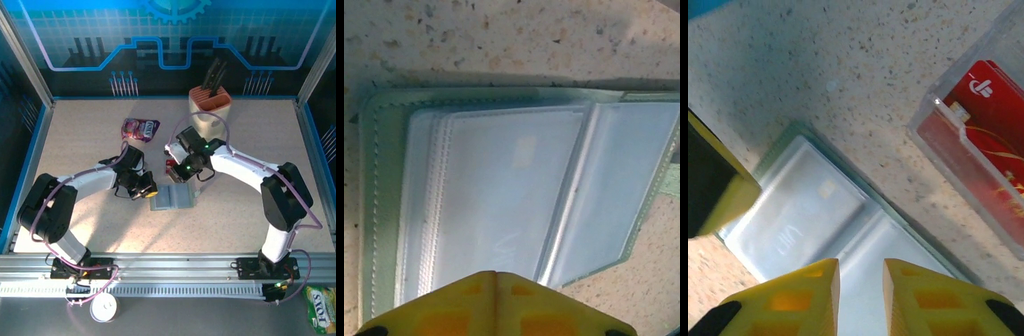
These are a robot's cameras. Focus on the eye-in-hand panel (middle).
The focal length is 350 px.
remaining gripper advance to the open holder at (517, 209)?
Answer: 0.035 m
